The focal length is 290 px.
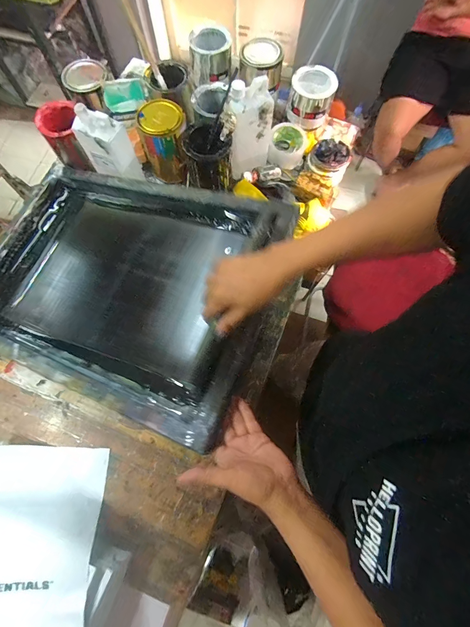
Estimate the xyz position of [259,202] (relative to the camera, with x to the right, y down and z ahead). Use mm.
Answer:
(47, -217, 572)

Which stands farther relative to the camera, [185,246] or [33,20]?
[33,20]

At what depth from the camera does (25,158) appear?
2.198 meters

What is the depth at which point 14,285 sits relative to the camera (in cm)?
69.3

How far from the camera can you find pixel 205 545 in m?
0.558

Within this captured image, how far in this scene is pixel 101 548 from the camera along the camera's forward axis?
51.9 centimetres

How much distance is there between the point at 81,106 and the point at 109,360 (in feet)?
1.652

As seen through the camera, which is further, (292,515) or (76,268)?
(76,268)

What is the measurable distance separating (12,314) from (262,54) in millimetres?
855

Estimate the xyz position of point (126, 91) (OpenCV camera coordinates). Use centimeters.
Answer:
(-26.4, -53.6, 70.6)

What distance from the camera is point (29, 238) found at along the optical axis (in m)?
0.716

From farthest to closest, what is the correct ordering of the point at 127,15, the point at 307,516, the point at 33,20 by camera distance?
the point at 127,15, the point at 33,20, the point at 307,516

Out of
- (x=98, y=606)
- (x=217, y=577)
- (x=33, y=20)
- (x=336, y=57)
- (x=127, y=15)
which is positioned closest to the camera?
(x=98, y=606)

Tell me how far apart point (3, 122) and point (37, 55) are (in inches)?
26.93

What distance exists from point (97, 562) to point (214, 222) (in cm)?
66.1

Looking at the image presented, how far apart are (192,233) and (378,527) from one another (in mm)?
547

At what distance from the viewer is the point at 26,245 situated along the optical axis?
0.711m

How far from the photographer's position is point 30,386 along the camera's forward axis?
2.091 feet

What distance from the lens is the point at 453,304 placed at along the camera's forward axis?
0.290 meters

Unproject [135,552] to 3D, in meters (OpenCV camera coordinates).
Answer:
(-0.183, 0.441, 0.538)

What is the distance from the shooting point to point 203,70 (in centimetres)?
75.3

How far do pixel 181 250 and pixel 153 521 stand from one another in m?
0.535

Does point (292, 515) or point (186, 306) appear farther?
point (186, 306)
